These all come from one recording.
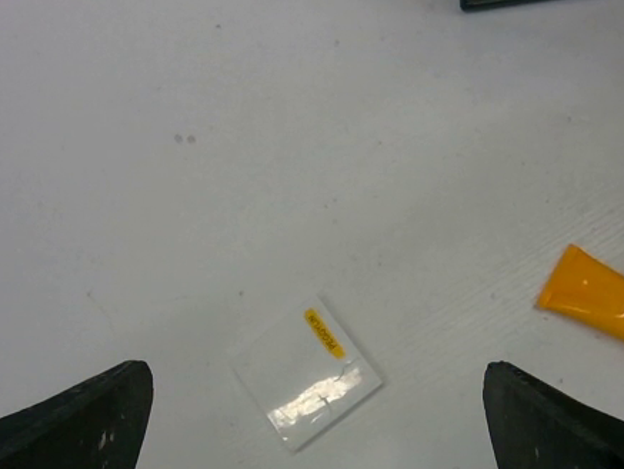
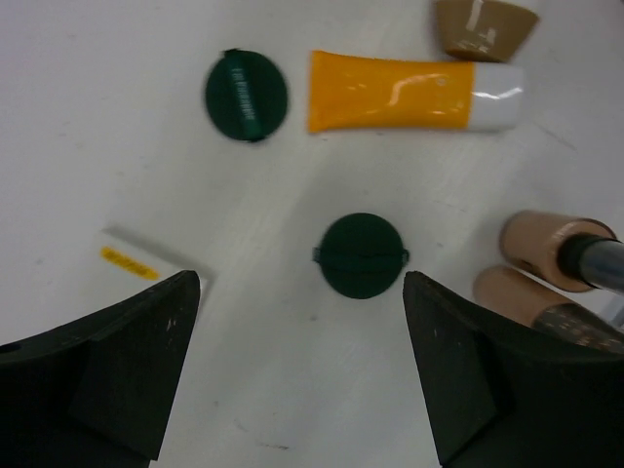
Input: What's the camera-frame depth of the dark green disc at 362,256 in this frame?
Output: 9.2 inches.
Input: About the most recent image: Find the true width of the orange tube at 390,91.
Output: 1.4 inches.
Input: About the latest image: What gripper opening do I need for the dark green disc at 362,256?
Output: 2.1 inches.
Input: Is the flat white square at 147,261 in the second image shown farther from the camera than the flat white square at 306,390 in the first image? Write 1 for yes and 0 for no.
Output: 0
